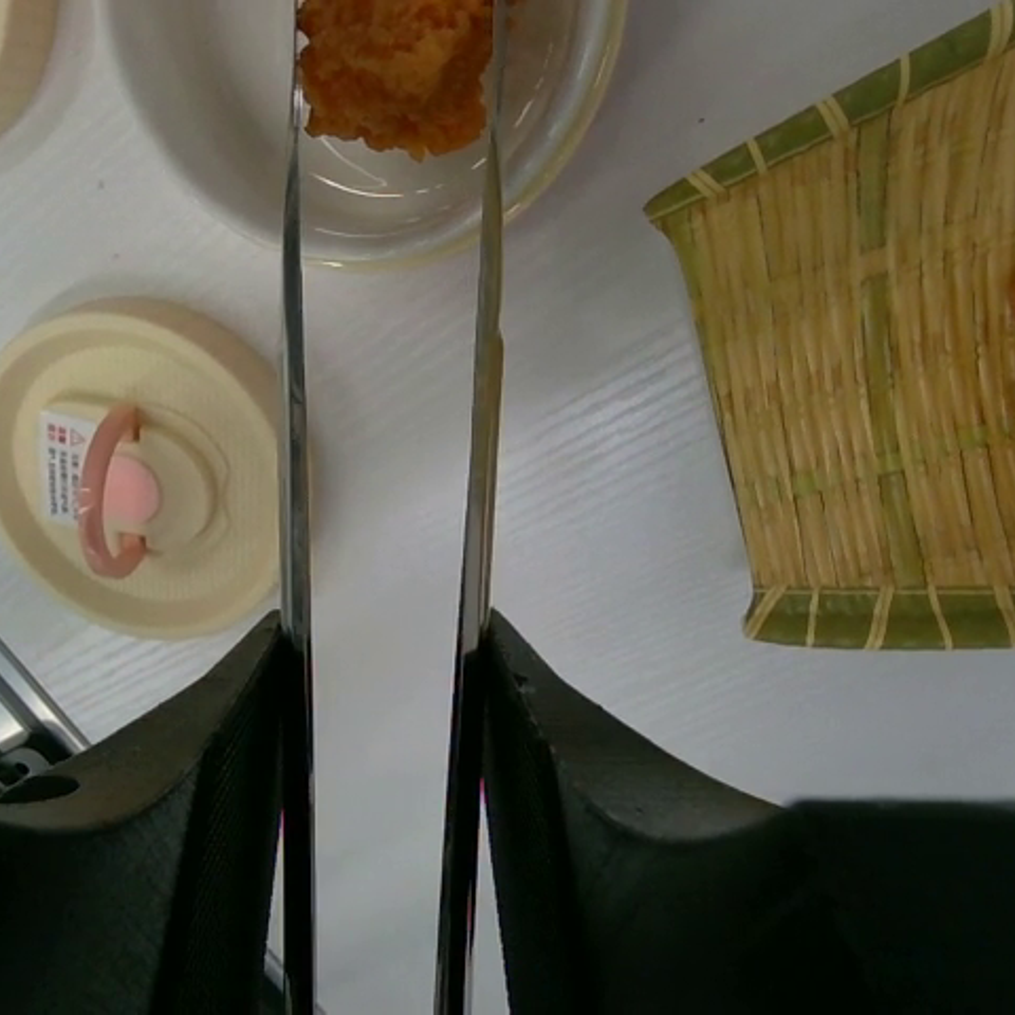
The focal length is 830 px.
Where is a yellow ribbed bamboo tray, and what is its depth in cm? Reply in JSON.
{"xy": [853, 244], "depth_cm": 19.6}
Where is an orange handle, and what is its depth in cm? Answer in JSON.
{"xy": [119, 428], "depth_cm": 25.2}
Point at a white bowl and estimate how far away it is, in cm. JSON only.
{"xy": [204, 64], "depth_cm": 20.1}
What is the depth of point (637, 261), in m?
0.227
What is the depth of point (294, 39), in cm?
19.1
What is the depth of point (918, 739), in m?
0.270
